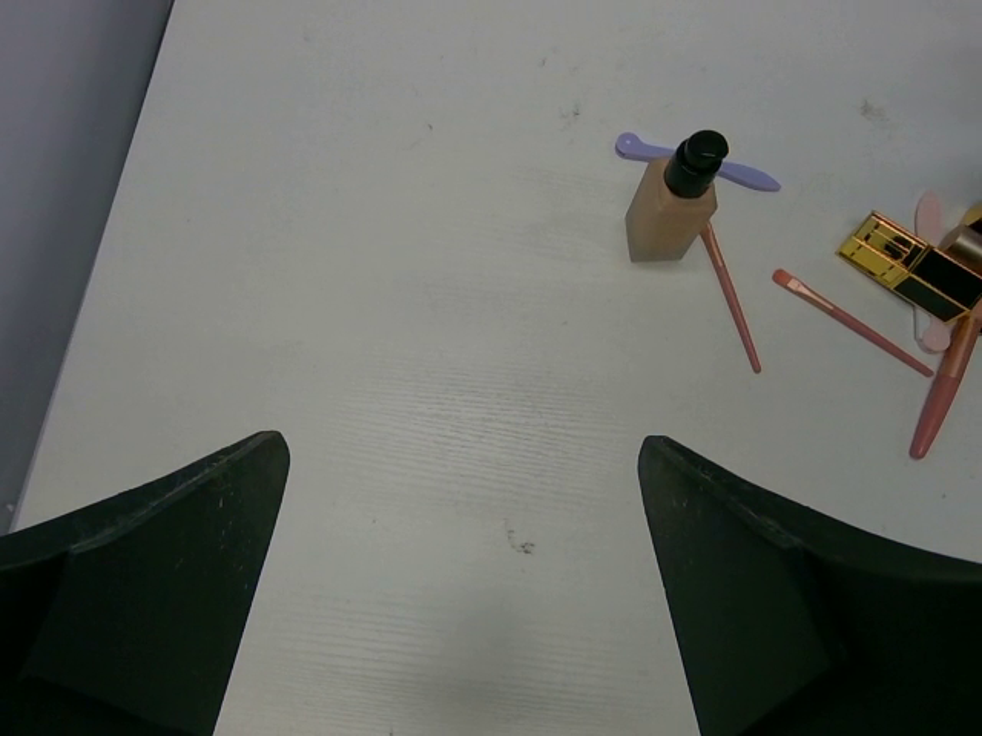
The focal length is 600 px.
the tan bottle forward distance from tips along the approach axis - 174 millimeters
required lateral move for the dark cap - Right
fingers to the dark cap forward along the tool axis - 168 millimeters
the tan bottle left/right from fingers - 99 millimeters right
